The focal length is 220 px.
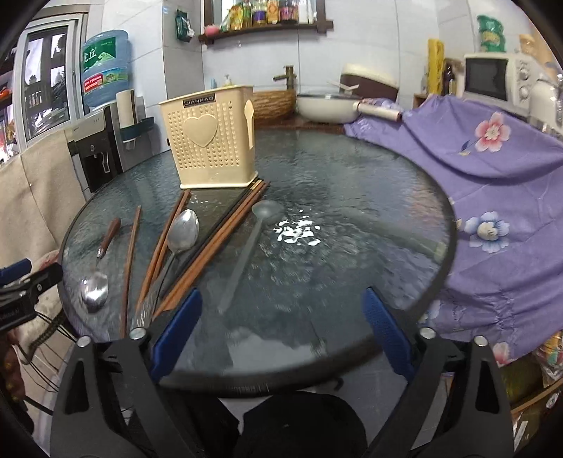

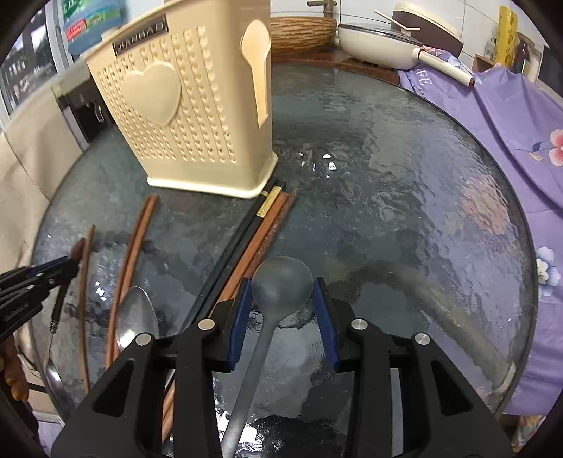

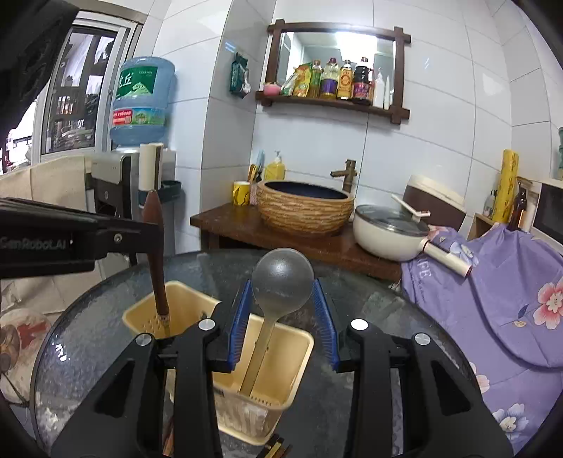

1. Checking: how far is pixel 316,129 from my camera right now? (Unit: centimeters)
100.1 centimetres
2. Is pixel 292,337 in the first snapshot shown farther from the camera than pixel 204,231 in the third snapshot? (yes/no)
no
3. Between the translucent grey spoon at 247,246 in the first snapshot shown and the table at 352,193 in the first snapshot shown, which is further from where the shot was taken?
the table
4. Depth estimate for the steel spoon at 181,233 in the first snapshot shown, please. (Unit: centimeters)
22.1 centimetres
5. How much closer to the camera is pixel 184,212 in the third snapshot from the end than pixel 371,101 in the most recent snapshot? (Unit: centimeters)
54.7 centimetres
